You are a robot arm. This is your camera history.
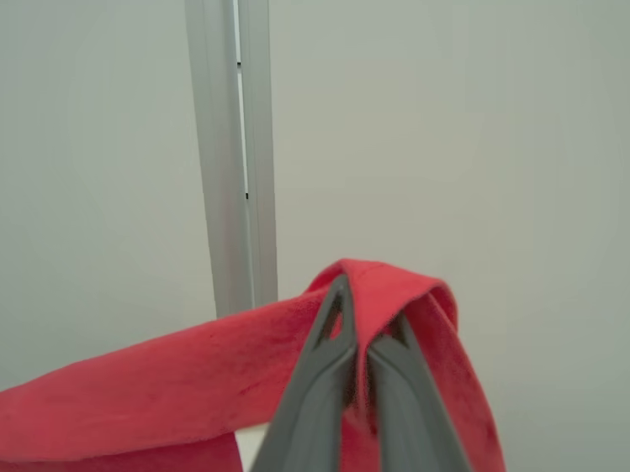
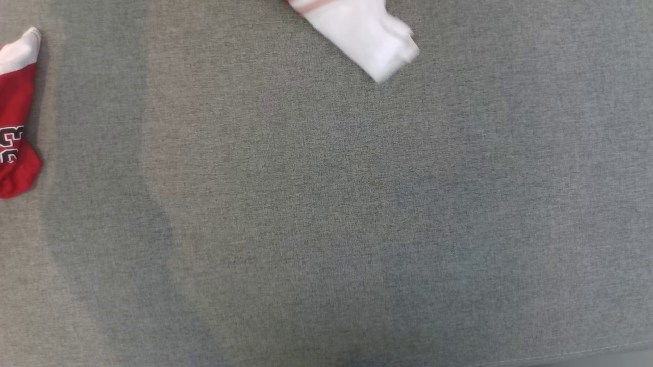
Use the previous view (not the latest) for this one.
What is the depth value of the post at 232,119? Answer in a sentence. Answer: It's 14.8 inches away.
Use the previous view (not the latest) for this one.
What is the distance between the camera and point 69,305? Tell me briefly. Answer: Around 20.3 inches.
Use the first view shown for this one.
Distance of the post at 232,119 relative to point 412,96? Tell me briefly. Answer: Just about 6.3 inches.
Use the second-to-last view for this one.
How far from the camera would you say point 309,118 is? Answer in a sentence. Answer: It's about 13.9 inches away.
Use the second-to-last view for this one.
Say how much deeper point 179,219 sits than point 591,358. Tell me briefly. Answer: by 4.0 inches
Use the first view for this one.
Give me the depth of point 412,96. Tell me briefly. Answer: Roughly 12.6 inches from the viewpoint.
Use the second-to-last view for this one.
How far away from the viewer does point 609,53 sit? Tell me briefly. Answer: Close to 10.6 inches.
